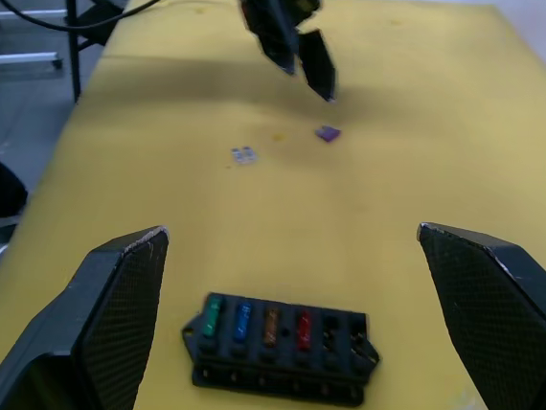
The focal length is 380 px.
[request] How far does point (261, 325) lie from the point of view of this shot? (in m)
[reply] I'd estimate 0.201 m.
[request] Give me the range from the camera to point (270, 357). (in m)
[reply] Point (270, 357) sits about 0.188 m away.
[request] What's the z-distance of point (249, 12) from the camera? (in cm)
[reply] It's roughly 29.9 cm from the lens.
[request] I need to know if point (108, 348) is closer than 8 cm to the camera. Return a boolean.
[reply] true
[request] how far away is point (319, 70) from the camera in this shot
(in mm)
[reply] I'd say 330 mm.
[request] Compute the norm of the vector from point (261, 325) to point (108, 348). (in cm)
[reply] My estimate is 14.4 cm.
